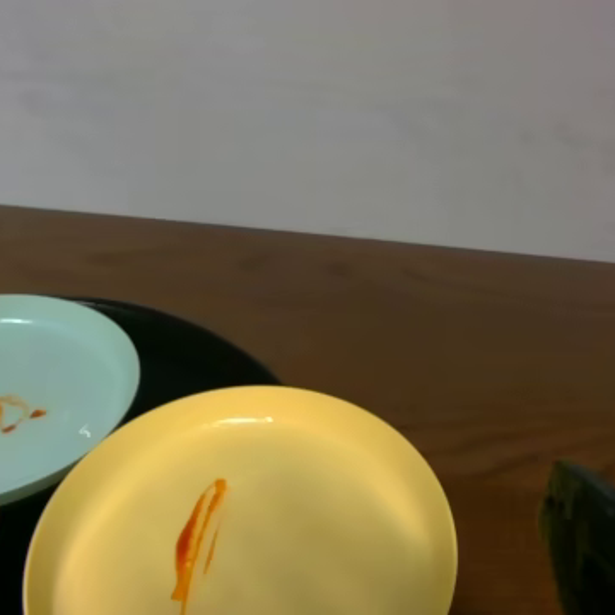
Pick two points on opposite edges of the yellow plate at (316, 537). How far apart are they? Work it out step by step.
Real size ≈ 18.2 cm
Edge pixels: (52, 500), (445, 500)
Size in the image = 445 - 52 = 393 px
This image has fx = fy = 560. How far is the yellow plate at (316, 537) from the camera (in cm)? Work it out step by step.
Depth = focal length * real size / size in the image = 560 * 18.2 / 393 = 25.9 cm
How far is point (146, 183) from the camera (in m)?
0.587
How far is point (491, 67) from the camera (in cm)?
54.0
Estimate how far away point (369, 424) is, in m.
0.296
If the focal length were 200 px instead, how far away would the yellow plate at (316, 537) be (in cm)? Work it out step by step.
Depth = focal length * real size / size in the image = 200 * 18.2 / 393 = 9.3 cm
